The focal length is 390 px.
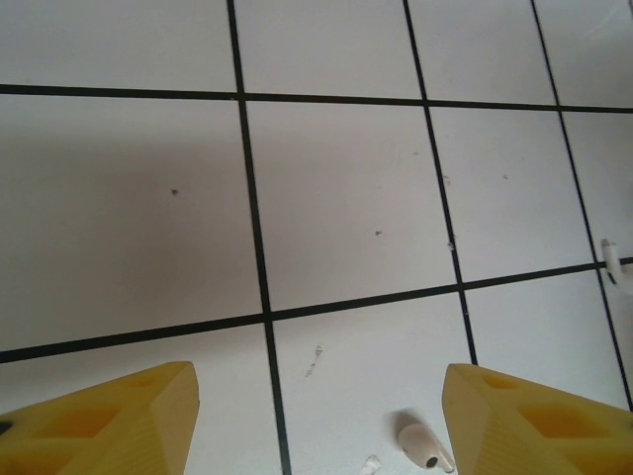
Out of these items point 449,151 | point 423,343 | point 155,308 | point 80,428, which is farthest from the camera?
point 449,151

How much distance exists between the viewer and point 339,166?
18.8 centimetres

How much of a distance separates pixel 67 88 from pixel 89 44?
22mm

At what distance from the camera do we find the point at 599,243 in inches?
9.21

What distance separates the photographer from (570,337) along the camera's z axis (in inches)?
8.43

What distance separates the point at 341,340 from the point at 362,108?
115mm

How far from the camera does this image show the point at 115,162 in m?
0.157

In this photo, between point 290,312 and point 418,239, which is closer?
point 290,312

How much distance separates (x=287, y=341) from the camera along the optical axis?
166 mm

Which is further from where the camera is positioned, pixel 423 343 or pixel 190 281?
pixel 423 343

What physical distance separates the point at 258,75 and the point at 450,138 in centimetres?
10.7

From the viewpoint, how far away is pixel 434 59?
0.219m

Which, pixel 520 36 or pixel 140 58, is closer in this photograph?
pixel 140 58

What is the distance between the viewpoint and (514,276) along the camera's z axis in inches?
8.24

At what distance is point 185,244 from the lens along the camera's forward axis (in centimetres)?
16.0

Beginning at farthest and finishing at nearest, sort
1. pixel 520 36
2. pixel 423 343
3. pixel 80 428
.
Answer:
pixel 520 36, pixel 423 343, pixel 80 428

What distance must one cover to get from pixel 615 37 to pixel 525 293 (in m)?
0.208

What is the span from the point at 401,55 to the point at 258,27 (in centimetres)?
7.8

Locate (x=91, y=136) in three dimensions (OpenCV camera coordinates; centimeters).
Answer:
(-9.0, -4.2, 15.6)

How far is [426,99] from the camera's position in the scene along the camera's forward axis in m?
0.212

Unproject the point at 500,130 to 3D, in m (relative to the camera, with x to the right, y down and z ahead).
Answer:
(0.108, -0.063, 0.225)

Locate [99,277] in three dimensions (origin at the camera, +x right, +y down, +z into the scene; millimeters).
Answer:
(-82, 14, 148)

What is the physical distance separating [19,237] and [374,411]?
6.22 inches
